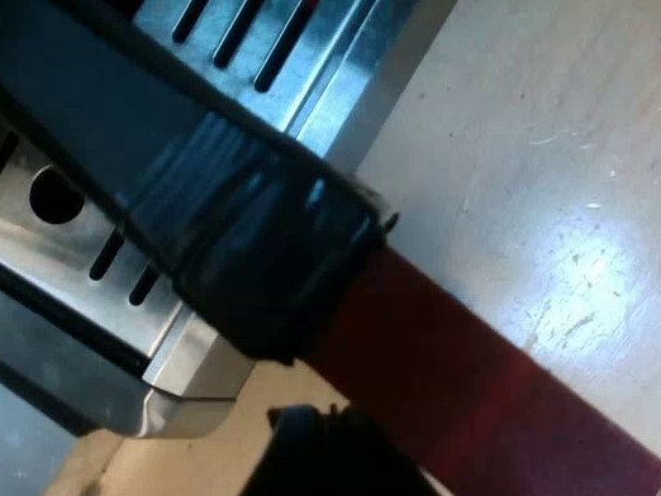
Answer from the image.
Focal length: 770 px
**Find the distance between the point at 560,129 and the point at 474,213. Answer in cm. Just the number.**
4

**Find the distance between the point at 398,435 and the point at 604,3. Answer in cm. Just the number.**
24

**Find the distance between the point at 647,332 and the point at 494,194. Answer in cm. Just the number.**
7

**How much distance separates the camera from the point at 604,3 in cm? Just the number.**
28

**Give the depth of the point at 647,332 relative to the camera. Answer in cm. Just the number.**
28

**Say whether the point at 494,194 is located less than 20 centimetres from the camera that shot this. Return a boolean.**
False

**Need depth of the point at 509,238 from the camera. Answer in cm. Just the number.**
29

**Distance of the point at 474,213 from the lens in cm? Just the number.**
29

